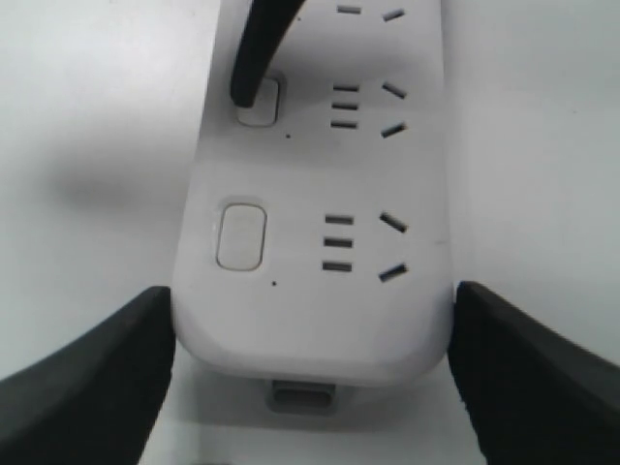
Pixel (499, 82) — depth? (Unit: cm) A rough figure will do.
18 centimeters
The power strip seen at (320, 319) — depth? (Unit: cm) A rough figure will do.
10 centimeters
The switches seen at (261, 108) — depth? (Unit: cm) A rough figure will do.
12 centimeters
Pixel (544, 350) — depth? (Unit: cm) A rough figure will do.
8 centimeters
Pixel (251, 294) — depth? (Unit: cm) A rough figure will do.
10 centimeters
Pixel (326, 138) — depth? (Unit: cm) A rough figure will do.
12 centimeters
